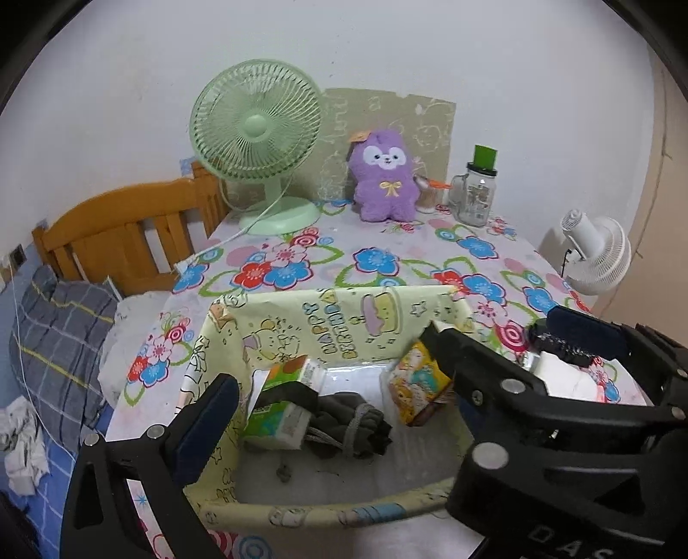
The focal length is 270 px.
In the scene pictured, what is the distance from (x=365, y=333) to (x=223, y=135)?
35.9cm

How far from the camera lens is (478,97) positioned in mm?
454

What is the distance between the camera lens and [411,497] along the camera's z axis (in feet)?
0.303

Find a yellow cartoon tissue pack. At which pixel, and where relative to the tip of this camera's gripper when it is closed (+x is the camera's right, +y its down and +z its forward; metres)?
[419, 383], offset (0.052, 0.023, 0.044)

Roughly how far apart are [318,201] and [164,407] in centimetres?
55.2

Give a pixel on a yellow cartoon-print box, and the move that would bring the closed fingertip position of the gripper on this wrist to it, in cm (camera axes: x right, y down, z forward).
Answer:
[336,327], offset (-0.8, -1.3, 8.1)

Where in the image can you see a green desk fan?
[258, 129]

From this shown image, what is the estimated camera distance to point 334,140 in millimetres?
535

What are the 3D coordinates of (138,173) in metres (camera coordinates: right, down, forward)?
(-0.563, -0.344, 0.488)

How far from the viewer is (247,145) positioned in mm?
331

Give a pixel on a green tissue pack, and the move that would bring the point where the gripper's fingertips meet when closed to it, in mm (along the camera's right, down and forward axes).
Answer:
(280, 409), offset (-45, 40, 37)

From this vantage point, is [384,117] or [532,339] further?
[384,117]

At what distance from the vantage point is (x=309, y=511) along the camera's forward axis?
0.086m

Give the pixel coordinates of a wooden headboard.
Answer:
[121,232]

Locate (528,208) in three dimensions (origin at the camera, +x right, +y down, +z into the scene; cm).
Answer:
(57.5, -29.2, 65.7)

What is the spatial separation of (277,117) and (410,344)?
361 millimetres

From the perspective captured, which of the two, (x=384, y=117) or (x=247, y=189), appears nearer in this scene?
(x=384, y=117)

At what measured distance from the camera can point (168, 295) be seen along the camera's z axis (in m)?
0.458

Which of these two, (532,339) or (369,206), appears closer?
(532,339)

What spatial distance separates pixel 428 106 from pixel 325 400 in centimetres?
64.7

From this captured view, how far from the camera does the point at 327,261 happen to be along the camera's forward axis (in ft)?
1.339

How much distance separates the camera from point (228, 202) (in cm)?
58.6
